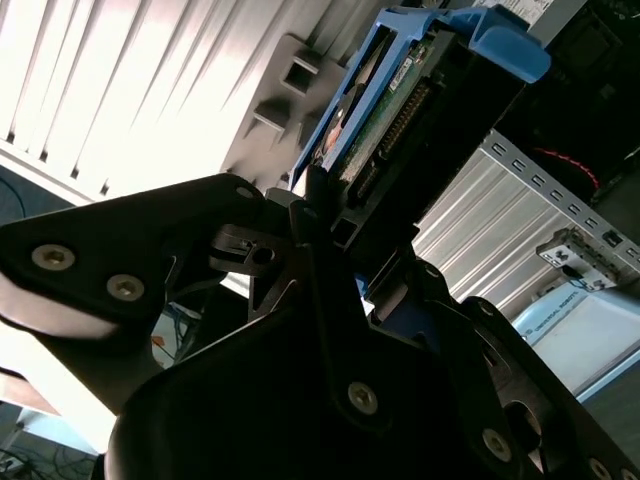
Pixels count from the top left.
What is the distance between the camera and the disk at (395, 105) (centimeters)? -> 12.6 centimeters
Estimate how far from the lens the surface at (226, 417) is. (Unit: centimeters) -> 6.0 centimeters
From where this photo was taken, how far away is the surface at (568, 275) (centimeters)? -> 39.7 centimeters
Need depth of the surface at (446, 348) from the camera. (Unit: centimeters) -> 9.0 centimeters
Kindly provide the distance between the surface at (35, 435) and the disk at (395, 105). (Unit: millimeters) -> 2737 millimeters
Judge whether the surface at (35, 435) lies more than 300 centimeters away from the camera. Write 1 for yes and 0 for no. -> 0
